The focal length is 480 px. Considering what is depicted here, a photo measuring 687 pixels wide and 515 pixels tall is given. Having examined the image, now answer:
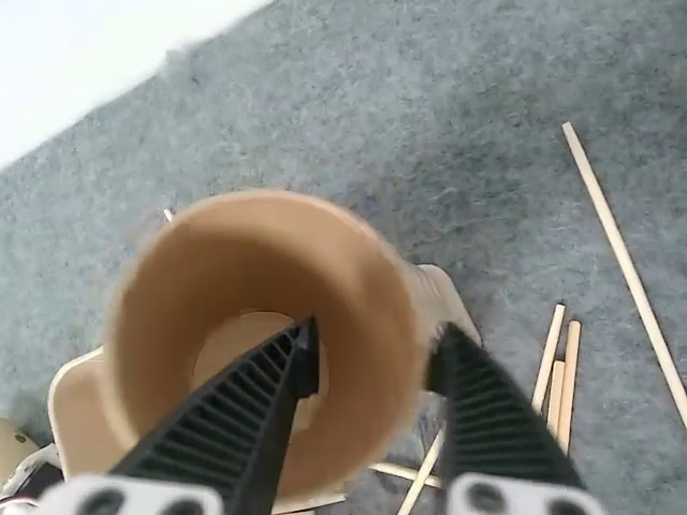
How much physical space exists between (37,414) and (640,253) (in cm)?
49.4

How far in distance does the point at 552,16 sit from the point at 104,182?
0.374m

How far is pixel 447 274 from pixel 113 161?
31.3cm

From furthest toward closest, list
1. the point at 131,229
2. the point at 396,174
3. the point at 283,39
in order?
the point at 131,229
the point at 283,39
the point at 396,174

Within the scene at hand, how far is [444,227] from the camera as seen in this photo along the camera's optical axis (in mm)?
302

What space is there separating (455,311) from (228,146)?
0.217 metres

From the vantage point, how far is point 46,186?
46.1 cm

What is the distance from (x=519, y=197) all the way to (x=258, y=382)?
0.735 ft

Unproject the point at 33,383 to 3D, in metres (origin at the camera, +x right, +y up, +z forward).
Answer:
(-0.292, -0.115, 0.442)

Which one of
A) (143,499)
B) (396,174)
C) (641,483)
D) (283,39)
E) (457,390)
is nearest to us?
(143,499)

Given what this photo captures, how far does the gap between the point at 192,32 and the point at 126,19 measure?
50 mm

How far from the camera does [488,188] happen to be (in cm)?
29.4

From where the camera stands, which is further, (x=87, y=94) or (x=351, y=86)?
(x=87, y=94)

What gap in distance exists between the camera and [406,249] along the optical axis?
1.021 feet

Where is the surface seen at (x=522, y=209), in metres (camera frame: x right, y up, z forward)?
(0.098, 0.028, 0.285)

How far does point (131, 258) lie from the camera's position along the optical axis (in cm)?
40.8

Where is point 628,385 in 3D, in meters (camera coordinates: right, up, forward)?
(0.144, -0.067, 0.255)

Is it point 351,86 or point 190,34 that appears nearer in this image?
point 351,86

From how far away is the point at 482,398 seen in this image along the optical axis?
0.101m

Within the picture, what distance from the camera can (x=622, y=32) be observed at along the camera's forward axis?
0.895 ft

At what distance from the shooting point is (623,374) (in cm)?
25.6

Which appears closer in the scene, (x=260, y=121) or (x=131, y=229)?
(x=260, y=121)

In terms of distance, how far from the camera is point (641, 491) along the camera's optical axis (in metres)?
0.247
